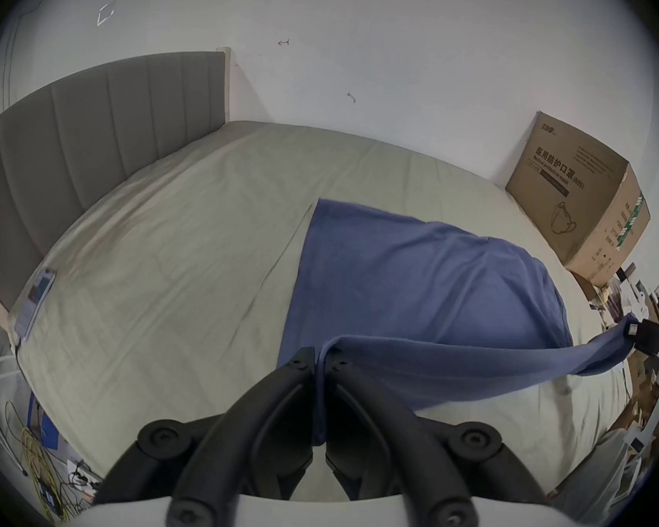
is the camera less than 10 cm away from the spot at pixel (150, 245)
nope

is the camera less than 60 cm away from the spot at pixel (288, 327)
yep

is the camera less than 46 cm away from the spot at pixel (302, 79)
nope

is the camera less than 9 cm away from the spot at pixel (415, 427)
yep

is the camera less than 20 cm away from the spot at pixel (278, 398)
yep

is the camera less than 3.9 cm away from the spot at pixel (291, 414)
nope

